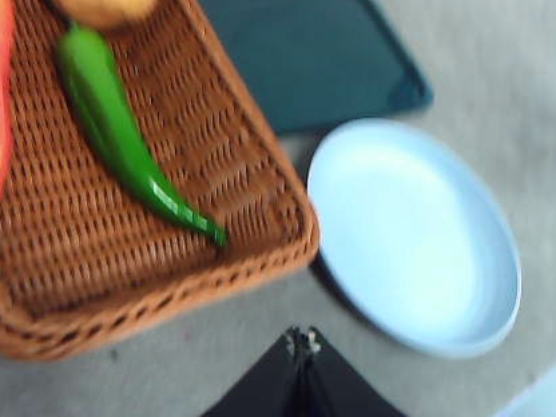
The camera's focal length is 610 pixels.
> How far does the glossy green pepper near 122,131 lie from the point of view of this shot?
Approx. 36.0 cm.
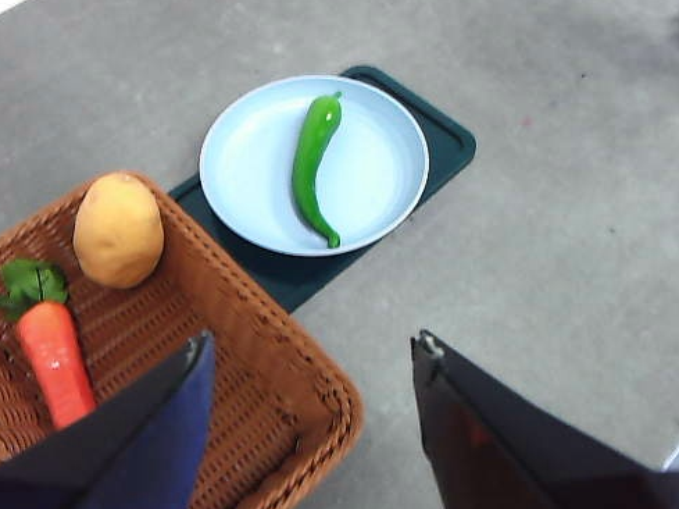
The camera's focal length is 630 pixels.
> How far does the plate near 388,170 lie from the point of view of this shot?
Approx. 57.2 cm.
